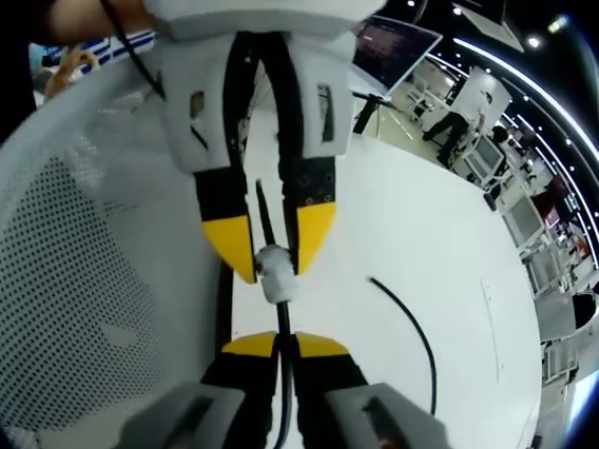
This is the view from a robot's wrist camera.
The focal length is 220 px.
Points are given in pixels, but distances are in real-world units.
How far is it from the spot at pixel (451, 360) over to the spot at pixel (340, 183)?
around 39.7 centimeters
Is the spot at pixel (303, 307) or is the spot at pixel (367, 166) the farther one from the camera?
the spot at pixel (367, 166)
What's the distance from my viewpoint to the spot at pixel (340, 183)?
around 42.1 centimeters
